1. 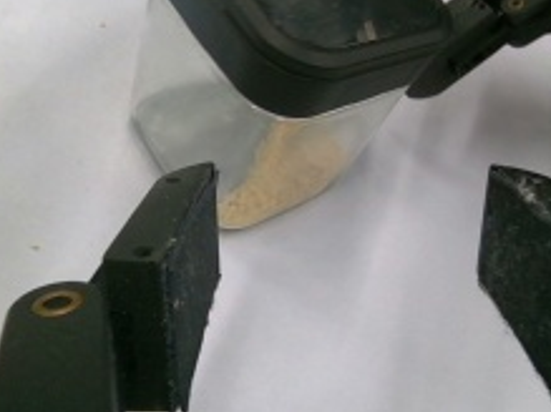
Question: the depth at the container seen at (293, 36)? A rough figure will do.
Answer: ~5 inches

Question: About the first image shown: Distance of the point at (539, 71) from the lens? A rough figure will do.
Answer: ~13 inches

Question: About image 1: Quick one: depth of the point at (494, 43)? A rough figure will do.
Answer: ~8 inches

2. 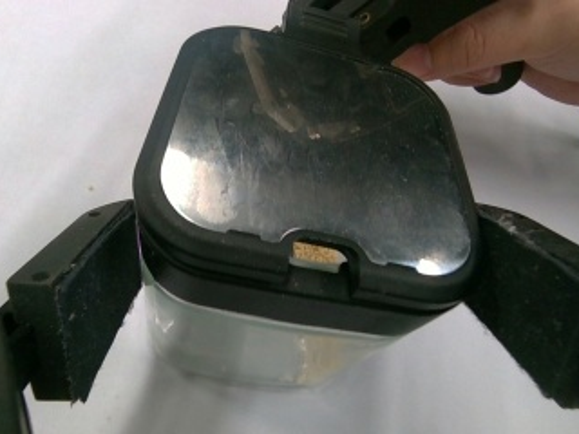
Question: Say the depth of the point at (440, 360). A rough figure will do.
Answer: ~7 inches

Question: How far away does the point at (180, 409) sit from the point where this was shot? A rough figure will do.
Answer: ~5 inches

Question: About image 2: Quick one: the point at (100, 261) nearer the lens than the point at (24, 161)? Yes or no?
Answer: Yes

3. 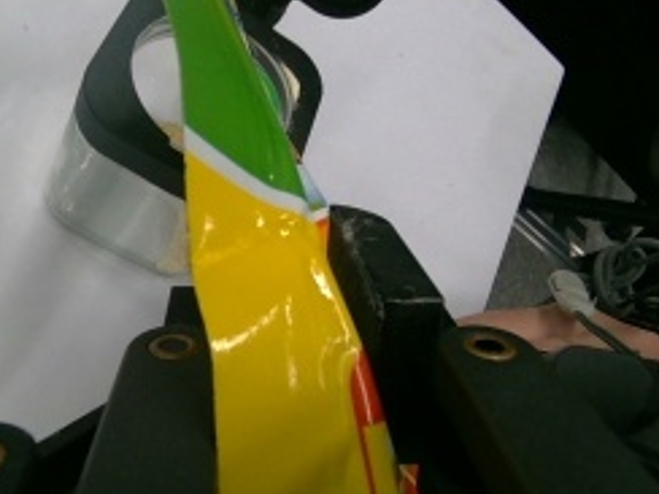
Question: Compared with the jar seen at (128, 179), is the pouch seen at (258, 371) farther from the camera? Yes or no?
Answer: No

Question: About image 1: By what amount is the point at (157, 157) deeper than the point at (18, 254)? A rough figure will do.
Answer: ~1 inch

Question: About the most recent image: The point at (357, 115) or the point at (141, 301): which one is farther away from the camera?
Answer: The point at (357, 115)

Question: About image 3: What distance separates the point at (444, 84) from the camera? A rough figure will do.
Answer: ~15 inches

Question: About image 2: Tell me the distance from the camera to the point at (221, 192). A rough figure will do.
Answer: ~3 inches

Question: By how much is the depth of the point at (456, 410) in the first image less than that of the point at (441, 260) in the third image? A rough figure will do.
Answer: 6 inches

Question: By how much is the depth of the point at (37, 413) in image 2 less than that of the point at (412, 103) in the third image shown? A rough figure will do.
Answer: 10 inches

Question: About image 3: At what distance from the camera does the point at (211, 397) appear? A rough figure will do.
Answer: ~3 inches

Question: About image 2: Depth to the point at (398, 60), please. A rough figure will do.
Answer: ~6 inches

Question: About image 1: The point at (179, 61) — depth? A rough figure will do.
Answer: ~7 inches

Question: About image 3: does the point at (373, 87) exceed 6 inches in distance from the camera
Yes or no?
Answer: Yes

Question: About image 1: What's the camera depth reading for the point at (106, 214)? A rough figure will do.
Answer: ~7 inches

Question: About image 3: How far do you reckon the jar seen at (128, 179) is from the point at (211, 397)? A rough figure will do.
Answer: ~5 inches

